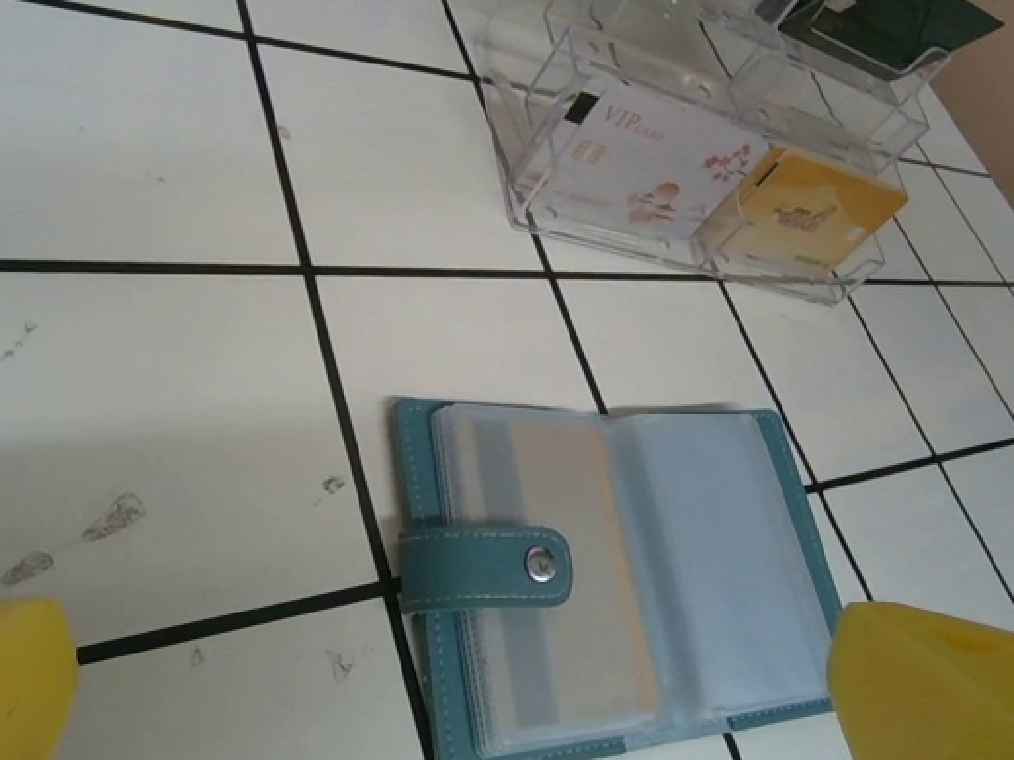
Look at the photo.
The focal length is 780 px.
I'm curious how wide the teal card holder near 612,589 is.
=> Around 0.098 metres across.
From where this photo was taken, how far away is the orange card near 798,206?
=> The camera is 0.341 metres from the orange card near 798,206.
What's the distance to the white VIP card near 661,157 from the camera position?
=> Around 0.306 metres.
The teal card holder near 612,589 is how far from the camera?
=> Close to 0.227 metres.
